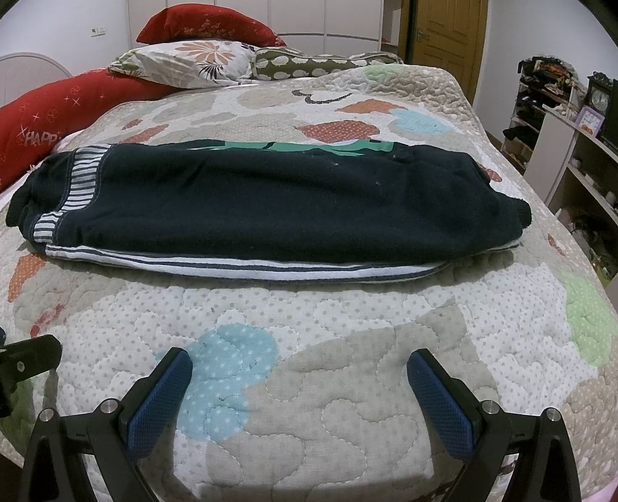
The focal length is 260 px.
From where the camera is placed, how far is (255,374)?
0.094 meters

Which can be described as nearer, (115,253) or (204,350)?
(204,350)

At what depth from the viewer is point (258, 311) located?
0.115 m

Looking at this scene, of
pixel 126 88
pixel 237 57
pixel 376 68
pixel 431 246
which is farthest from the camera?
pixel 237 57

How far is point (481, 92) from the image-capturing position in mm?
2062

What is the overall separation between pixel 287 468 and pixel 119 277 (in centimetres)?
13.5

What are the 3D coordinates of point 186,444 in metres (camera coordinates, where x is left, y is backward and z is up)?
(0.046, -0.070, -0.071)

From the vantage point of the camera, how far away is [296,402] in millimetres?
87

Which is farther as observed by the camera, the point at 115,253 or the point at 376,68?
the point at 376,68

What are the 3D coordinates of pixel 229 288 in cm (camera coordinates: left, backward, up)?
(3.9, -12.3, -1.8)

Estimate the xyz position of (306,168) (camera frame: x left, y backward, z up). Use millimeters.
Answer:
(1, -161, 52)

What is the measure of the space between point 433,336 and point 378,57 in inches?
28.60

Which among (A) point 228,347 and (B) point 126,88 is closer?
(A) point 228,347

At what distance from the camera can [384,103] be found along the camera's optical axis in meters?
0.361

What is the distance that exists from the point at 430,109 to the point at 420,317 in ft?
1.477

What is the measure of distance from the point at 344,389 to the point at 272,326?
0.135ft

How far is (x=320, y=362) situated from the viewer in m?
0.099

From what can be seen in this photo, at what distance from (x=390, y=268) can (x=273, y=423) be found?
0.086 m

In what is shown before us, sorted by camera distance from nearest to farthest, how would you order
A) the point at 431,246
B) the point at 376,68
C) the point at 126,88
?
the point at 431,246, the point at 376,68, the point at 126,88

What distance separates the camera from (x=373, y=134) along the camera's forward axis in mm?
276

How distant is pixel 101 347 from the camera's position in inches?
3.68

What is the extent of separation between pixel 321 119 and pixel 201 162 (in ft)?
0.652

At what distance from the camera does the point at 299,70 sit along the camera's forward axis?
579 mm
